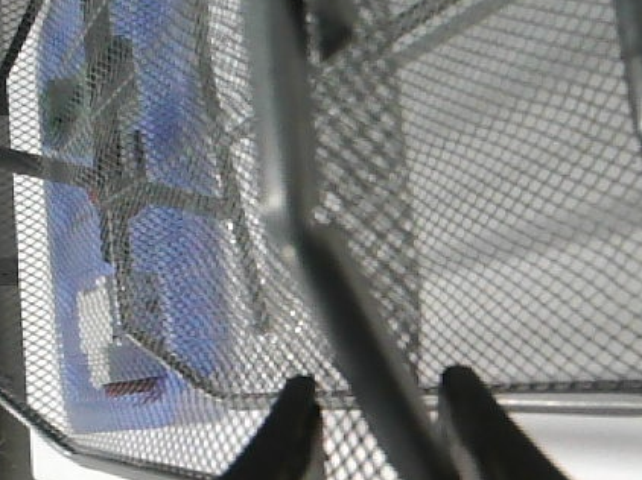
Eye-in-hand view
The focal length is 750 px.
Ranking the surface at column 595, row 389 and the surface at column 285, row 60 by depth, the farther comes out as the surface at column 595, row 389.
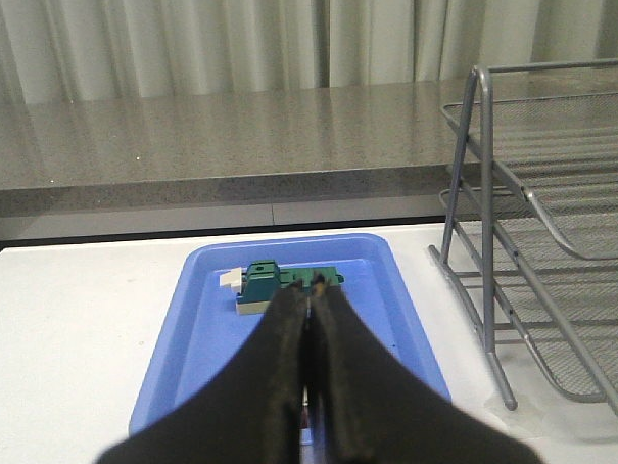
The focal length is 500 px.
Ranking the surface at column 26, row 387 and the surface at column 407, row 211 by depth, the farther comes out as the surface at column 407, row 211.
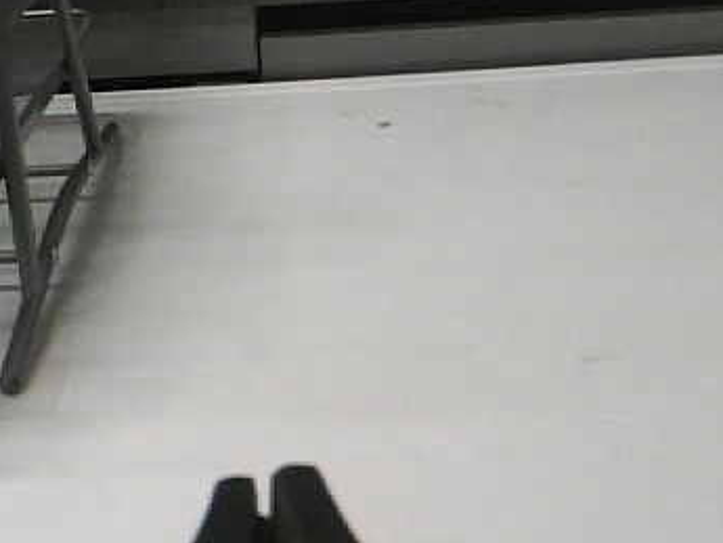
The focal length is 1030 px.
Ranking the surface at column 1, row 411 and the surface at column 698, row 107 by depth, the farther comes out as the surface at column 698, row 107.
